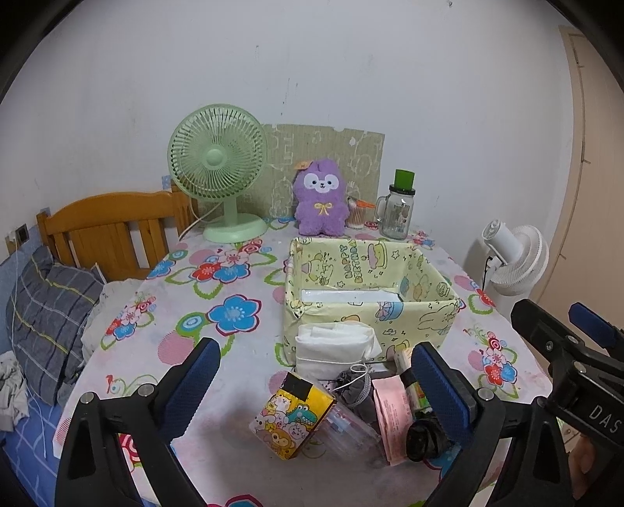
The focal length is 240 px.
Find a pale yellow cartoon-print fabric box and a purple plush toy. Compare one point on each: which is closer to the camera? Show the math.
Pale yellow cartoon-print fabric box: at (319, 263), depth: about 36.1 cm
Purple plush toy: at (319, 185), depth: about 58.1 cm
Depths: 36.1 < 58.1
Closer: pale yellow cartoon-print fabric box
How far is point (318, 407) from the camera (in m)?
0.18
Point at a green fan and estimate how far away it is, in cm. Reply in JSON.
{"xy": [217, 148], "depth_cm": 39.3}
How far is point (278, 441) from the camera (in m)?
0.17
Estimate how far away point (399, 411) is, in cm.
19.4
